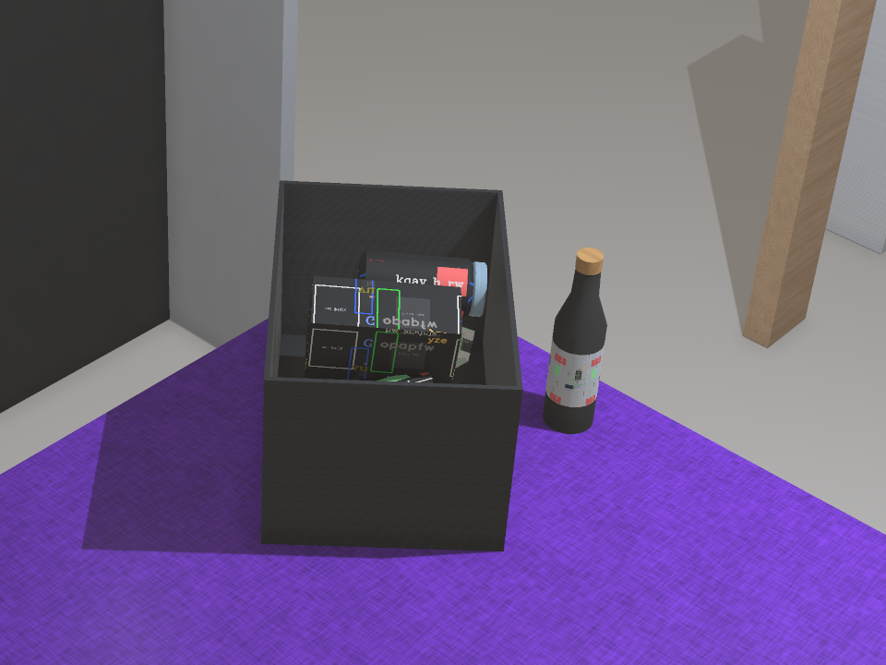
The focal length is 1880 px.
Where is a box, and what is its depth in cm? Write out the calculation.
Location: (381, 329)
Edges: (308, 326), (460, 338)
Span in the image = √((460 − 308)² + (338 − 326)²) = 152 px
Actual span ≈ 16.1 cm
Distance from the camera = focal length × actual span ÷ span in the image = 1880 × 16.1 ÷ 152 = 199.1 cm
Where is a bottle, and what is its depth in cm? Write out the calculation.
Location: (577, 350)
Edges: (553, 337), (604, 344)
Span in the image = √((604 − 553)² + (344 − 337)²) = 51 px
Actual span ≈ 5.8 cm
Distance from the camera = focal length × actual span ÷ span in the image = 1880 × 5.8 ÷ 51 = 213.8 cm
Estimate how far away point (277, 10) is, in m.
3.161
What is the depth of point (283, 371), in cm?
225.0
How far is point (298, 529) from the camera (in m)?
1.999
